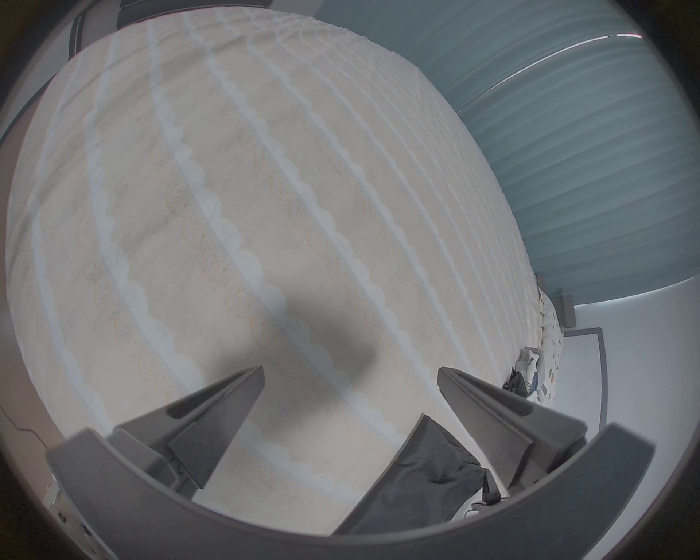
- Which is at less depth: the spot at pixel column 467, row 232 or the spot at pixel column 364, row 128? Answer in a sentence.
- Between the spot at pixel column 467, row 232 and the spot at pixel column 364, row 128, the one that comes first in depth is the spot at pixel column 364, row 128.
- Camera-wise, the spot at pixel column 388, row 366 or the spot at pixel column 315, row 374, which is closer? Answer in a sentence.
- Of the spot at pixel column 388, row 366 and the spot at pixel column 315, row 374, nearest the camera position is the spot at pixel column 315, row 374.
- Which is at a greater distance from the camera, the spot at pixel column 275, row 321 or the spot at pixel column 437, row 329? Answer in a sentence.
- Ranking the spot at pixel column 275, row 321 and the spot at pixel column 437, row 329 by depth, the farther comes out as the spot at pixel column 437, row 329.
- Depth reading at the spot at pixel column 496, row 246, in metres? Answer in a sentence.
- The distance from the camera to the spot at pixel column 496, row 246 comes out to 0.435 m.
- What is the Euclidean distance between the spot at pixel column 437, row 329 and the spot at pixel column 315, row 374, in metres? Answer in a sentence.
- The actual distance between the spot at pixel column 437, row 329 and the spot at pixel column 315, row 374 is close to 0.163 m.
